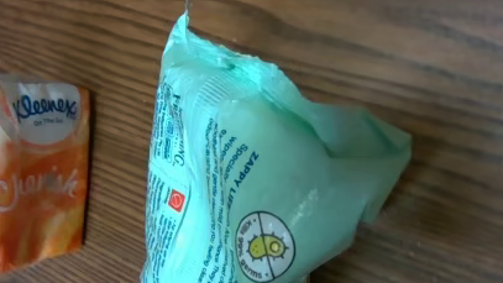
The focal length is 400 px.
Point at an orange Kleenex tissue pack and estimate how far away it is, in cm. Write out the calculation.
Location: (16, 120)
Edges: (9, 270), (19, 79)
Span in pixels = √((19 − 9)² + (270 − 79)²) = 191 px
Actual span ≈ 7.4 cm
Depth = focal length × actual span ÷ span in pixels = 400 × 7.4 ÷ 191 = 15.5 cm
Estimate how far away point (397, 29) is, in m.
0.133
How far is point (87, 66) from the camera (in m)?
0.187
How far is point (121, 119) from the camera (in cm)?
17.9
